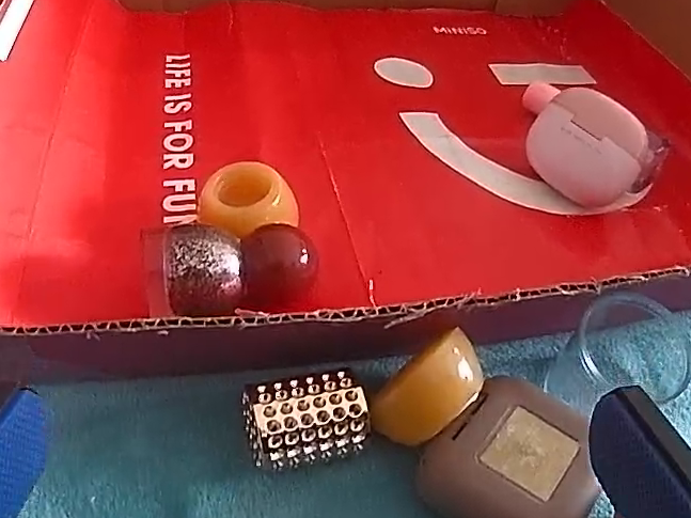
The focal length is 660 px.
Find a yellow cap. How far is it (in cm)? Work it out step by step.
Position in the image: (429, 390)
Opposite edges: (385, 435), (474, 349)
Size in pixels = √((474 − 385)² + (435 − 349)²) = 124 px
Actual size ≈ 3.4 cm
Distance = focal length × actual size ÷ size in pixels = 660 × 3.4 ÷ 124 = 18.1 cm
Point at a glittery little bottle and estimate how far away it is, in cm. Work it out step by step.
Position in the image: (204, 271)
Opposite edges: (145, 270), (317, 270)
Size in pixels = 317 − 145 = 172 px
Actual size ≈ 5.4 cm
Distance = focal length × actual size ÷ size in pixels = 660 × 5.4 ÷ 172 = 20.7 cm
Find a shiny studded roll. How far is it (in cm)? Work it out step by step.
Position in the image: (311, 416)
Opposite edges: (244, 429), (369, 411)
Size in pixels = √((369 − 244)² + (429 − 411)²) = 126 px
Actual size ≈ 3.3 cm
Distance = focal length × actual size ÷ size in pixels = 660 × 3.3 ÷ 126 = 17.3 cm
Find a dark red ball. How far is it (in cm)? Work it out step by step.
Position in the image: (281, 264)
Opposite edges: (242, 268), (316, 265)
Size in pixels = √((316 − 242)² + (268 − 265)²) = 74 px
Actual size ≈ 2.3 cm
Distance = focal length × actual size ÷ size in pixels = 660 × 2.3 ÷ 74 = 20.5 cm
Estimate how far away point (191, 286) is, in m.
0.193
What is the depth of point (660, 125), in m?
0.326
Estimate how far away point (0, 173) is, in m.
0.223
